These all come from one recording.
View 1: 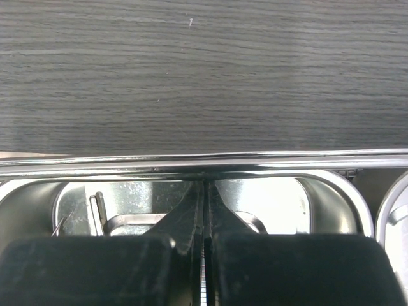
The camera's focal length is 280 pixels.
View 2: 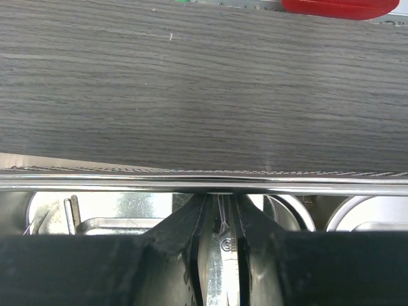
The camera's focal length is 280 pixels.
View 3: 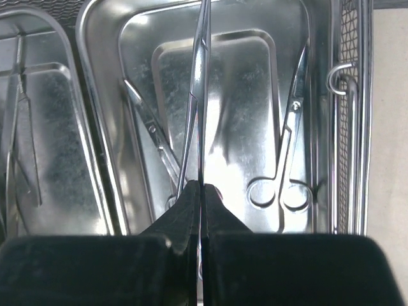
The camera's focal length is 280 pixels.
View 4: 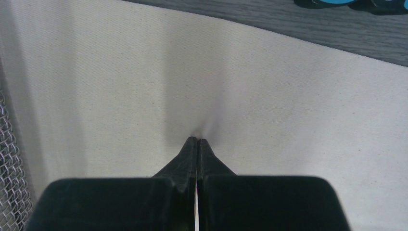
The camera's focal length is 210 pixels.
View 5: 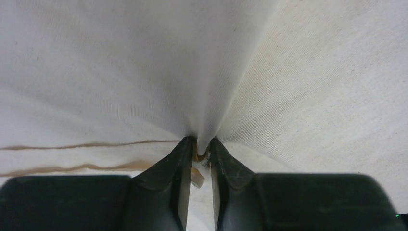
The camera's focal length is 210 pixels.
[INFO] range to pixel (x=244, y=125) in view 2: 6.4 inches
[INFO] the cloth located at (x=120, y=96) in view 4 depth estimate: 5.3 inches
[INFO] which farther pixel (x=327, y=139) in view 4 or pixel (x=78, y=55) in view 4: pixel (x=327, y=139) in view 4
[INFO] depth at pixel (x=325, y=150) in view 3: 8.3 inches
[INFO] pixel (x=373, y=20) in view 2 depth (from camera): 6.5 inches
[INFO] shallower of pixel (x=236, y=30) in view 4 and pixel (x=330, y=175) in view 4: pixel (x=236, y=30) in view 4
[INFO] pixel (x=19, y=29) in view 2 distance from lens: 6.5 inches
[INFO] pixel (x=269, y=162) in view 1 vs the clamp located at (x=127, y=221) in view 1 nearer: pixel (x=269, y=162) in view 1
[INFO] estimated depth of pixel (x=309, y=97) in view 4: 5.5 inches
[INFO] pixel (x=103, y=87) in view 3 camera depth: 7.9 inches
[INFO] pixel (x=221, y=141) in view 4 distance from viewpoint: 6.0 inches
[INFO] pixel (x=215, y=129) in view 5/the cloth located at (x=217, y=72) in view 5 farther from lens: pixel (x=215, y=129) in view 5
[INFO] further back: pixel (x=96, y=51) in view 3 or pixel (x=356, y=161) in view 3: pixel (x=96, y=51) in view 3
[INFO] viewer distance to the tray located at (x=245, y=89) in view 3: 8.5 inches
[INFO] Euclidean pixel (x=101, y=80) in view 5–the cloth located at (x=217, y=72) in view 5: 2.5 inches
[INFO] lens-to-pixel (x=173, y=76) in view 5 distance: 4.2 inches
